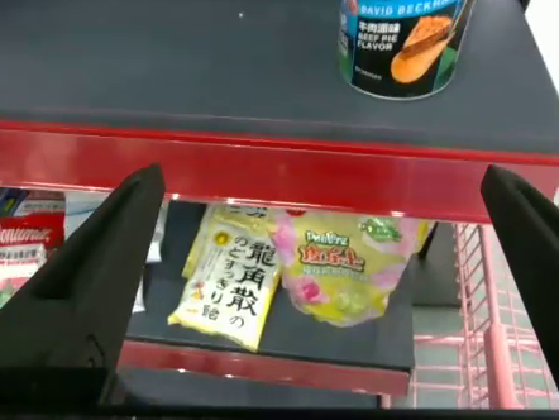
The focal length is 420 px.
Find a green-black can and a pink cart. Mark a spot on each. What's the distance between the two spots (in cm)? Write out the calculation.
Green-black can: at (407, 28), depth ~ 19.0 cm
Pink cart: at (500, 354), depth ~ 34.0 cm
Difference in the image plane ~ 23.8 cm
Depth difference = 34.0 - 19.0 = 15.0 cm
Distance = sqrt(difference in the image plane**2 + depth difference**2) = sqrt(23.8**2 + 15.0**2) = 28.1 cm
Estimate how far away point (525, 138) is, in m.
0.203
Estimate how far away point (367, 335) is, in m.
0.561
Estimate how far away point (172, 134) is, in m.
0.219
